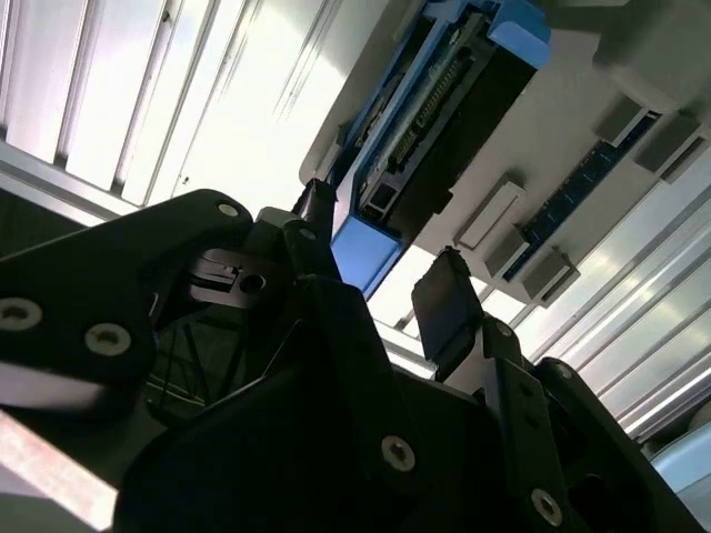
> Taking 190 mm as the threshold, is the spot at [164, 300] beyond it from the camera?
no
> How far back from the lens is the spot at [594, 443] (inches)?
Depth: 3.8 in.
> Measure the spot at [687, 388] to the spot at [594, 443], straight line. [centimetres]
About 39.8 cm.
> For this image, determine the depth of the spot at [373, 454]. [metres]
I'd say 0.061 m.
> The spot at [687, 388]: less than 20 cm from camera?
no
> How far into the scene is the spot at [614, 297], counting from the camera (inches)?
Roughly 13.7 in from the viewpoint.
